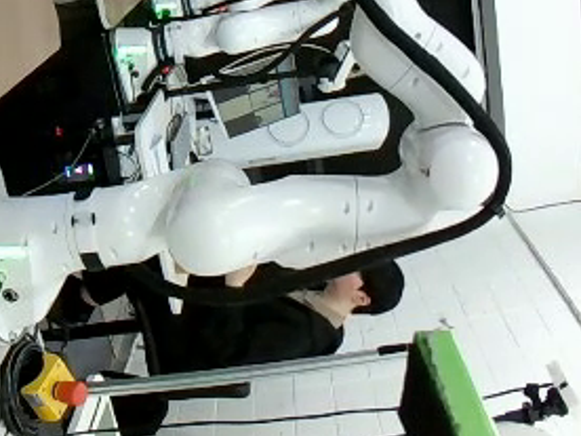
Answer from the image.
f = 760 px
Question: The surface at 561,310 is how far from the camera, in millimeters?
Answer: Roughly 4043 millimeters.

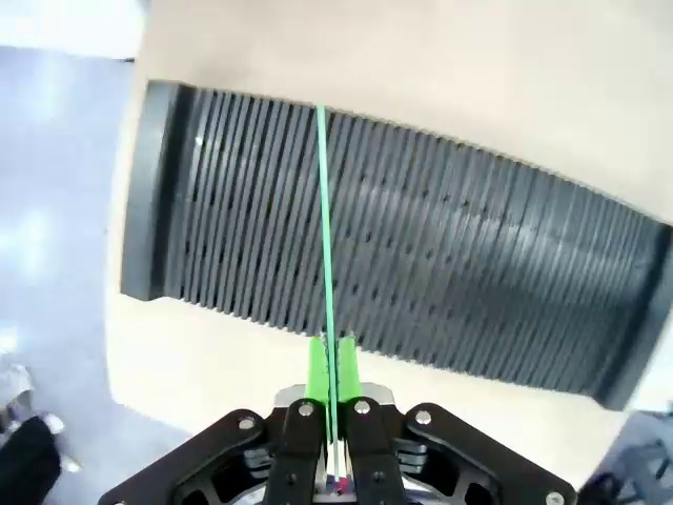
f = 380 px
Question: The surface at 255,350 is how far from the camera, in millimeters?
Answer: Roughly 333 millimeters.

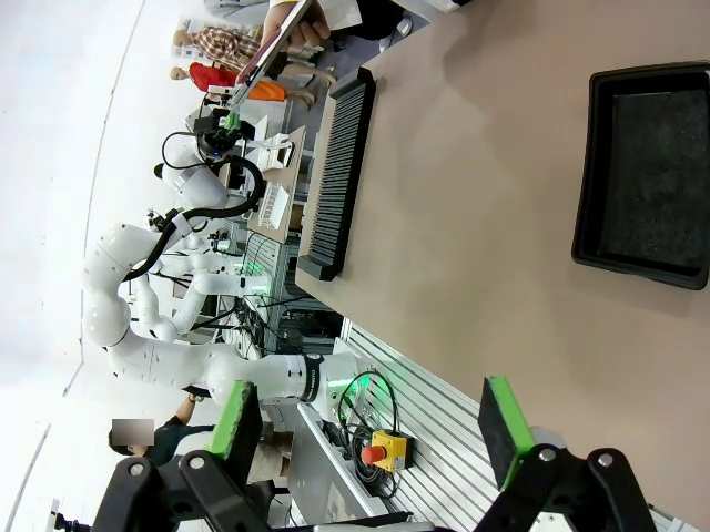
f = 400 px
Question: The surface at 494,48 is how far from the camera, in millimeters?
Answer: Roughly 482 millimeters.

